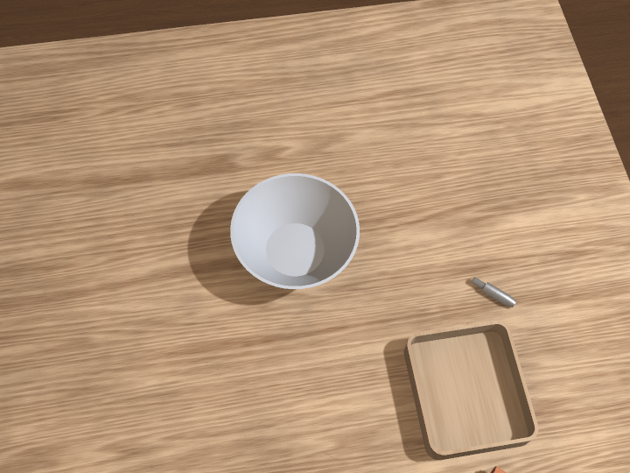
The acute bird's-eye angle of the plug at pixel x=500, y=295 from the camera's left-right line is 34 deg.
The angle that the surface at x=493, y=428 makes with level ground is 0 deg.
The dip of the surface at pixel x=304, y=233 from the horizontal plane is 0 deg.
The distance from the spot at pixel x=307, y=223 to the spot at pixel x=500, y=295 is 16.8 cm.
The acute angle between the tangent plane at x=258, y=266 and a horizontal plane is 57 deg.
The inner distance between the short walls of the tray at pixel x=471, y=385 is 8.7 cm.
